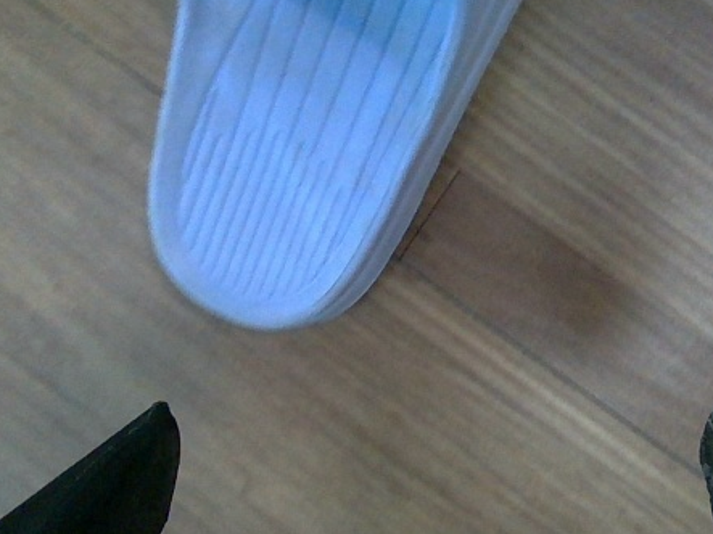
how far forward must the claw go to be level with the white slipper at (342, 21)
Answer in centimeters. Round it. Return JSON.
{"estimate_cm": 11}
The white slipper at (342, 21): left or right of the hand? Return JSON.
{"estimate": "left"}
